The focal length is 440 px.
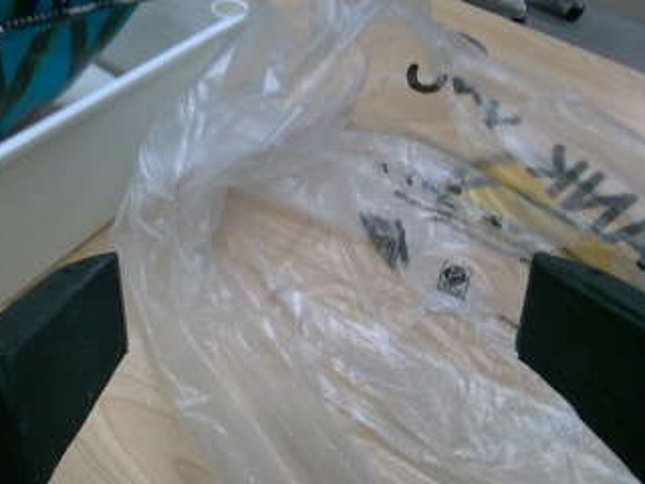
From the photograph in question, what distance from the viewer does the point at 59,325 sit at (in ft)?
0.21

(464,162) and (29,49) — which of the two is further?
(464,162)

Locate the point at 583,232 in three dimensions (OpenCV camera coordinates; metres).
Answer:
(0.136, -0.005, 0.242)

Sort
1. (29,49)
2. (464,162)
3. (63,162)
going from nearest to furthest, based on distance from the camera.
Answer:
(63,162), (29,49), (464,162)

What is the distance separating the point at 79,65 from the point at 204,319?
144mm

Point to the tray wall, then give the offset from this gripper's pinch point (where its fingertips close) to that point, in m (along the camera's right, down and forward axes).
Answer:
(27, 212), offset (-0.114, -0.018, 0.048)

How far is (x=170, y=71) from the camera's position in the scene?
0.18m

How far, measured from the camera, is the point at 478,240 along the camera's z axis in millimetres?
250

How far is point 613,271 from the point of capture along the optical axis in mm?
234

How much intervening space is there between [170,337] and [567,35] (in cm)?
207.1

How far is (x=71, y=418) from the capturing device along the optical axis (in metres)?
0.07

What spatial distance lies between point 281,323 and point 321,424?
0.152ft

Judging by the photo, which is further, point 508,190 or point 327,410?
point 508,190

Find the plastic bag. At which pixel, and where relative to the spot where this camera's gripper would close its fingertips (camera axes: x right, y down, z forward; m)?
[341,263], offset (0.011, 0.004, 0.114)

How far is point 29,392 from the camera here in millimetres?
58

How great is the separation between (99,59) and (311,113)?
18.0 centimetres

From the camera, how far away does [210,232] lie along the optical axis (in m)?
0.21

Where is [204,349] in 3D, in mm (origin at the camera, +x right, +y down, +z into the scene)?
(-51, 46, 184)

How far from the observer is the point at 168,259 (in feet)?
0.52
